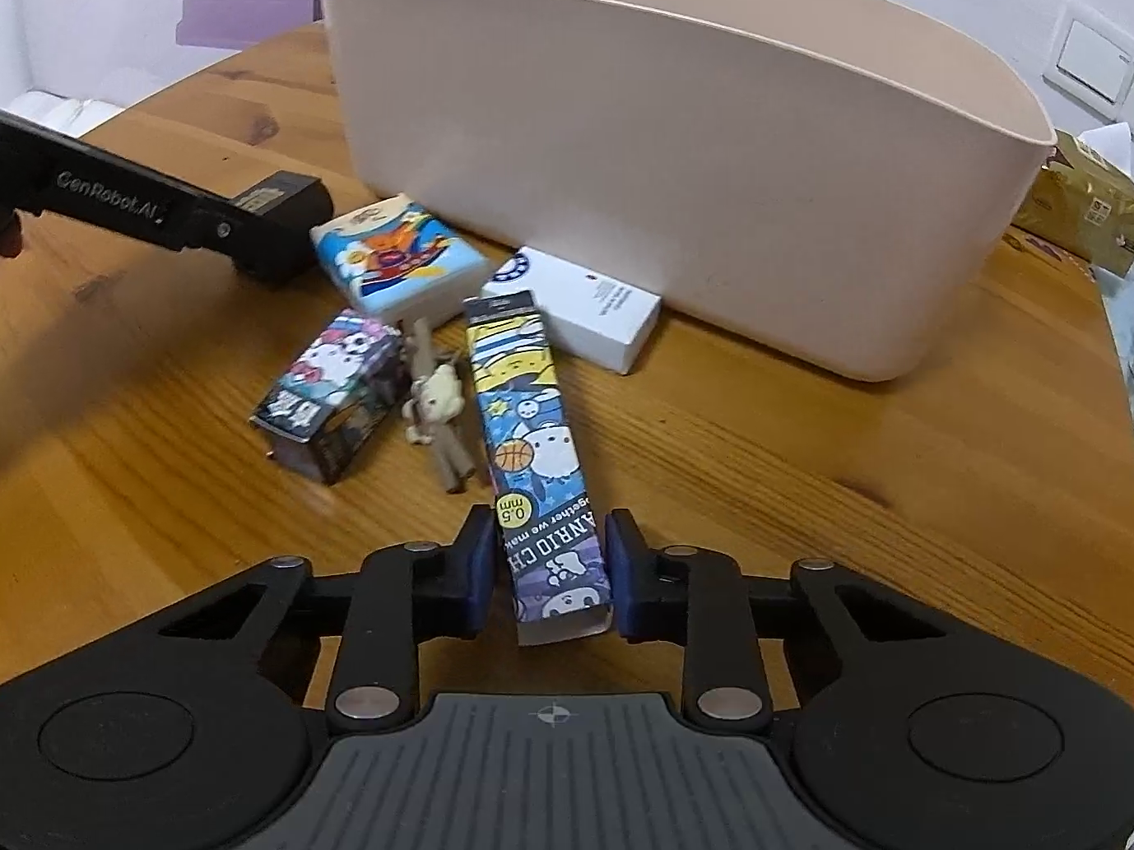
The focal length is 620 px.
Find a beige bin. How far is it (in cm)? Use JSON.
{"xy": [770, 146], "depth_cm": 15.9}
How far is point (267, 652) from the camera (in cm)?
6.4
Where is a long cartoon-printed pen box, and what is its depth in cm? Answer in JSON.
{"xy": [550, 544], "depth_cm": 12.9}
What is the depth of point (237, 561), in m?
0.158
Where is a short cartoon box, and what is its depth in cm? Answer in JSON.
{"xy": [400, 265], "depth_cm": 21.4}
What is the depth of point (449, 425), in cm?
18.0
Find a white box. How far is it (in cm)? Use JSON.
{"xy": [597, 318], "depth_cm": 21.2}
